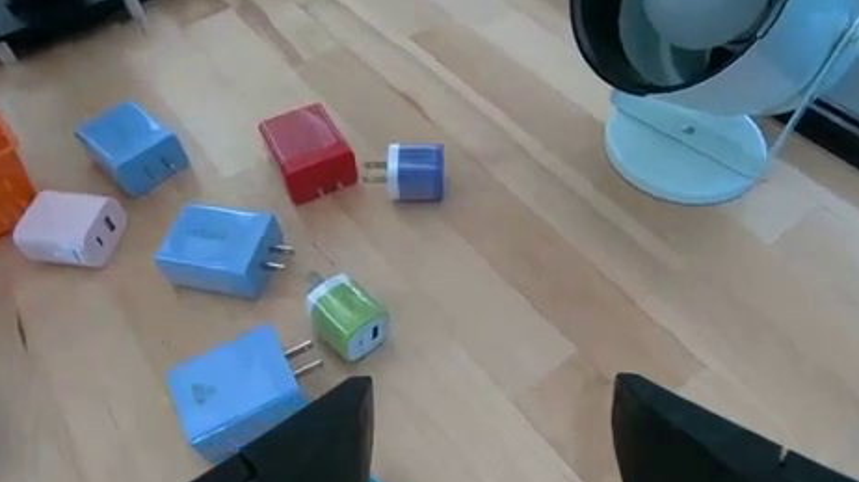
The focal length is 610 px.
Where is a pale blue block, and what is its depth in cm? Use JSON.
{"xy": [235, 388], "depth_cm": 28.8}
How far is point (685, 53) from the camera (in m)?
0.337
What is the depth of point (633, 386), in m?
0.099
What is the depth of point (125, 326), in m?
0.340
